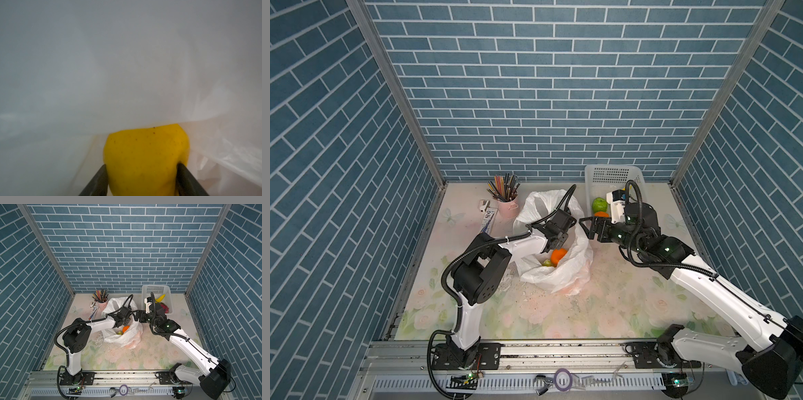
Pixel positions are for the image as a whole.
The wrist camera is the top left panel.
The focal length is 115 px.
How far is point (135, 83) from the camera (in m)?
0.171
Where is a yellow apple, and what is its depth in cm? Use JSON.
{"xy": [145, 147], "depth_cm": 8.3}
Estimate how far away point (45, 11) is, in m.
0.264
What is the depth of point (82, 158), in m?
0.179
